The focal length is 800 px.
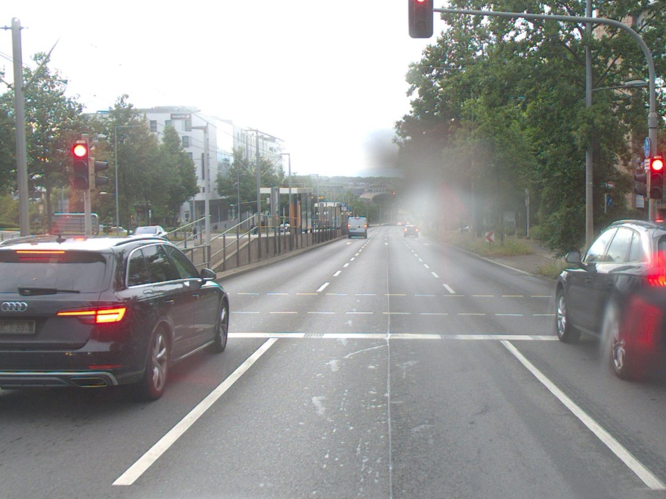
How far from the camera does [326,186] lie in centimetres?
7036

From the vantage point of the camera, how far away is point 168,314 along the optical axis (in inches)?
290

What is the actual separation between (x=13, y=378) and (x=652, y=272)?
19.1 ft

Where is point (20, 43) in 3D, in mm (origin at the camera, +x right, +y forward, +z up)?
(-9268, 24490, 5851)

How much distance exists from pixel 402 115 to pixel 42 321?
47.8 meters

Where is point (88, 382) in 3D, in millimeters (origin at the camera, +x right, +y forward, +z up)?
(-1905, 6453, -990)

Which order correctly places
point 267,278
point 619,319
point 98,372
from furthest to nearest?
point 267,278, point 619,319, point 98,372

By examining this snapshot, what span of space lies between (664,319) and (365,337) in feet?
15.5

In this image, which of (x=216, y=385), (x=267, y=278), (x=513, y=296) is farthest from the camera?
(x=267, y=278)

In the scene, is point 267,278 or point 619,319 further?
point 267,278

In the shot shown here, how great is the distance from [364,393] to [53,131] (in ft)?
185

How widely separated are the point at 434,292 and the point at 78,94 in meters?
50.0

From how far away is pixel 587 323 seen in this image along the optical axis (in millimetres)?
9851

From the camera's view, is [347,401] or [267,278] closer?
[347,401]

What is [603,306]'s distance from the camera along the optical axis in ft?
30.5

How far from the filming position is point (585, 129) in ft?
67.1

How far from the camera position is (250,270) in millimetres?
27434

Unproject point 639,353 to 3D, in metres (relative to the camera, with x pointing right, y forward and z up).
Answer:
(3.12, 7.94, -1.01)

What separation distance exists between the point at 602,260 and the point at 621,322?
1832 millimetres

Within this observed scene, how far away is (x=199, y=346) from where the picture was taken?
8902 millimetres

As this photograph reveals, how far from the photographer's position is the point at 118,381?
6.61m

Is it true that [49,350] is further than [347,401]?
No

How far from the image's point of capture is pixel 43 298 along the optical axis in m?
6.54
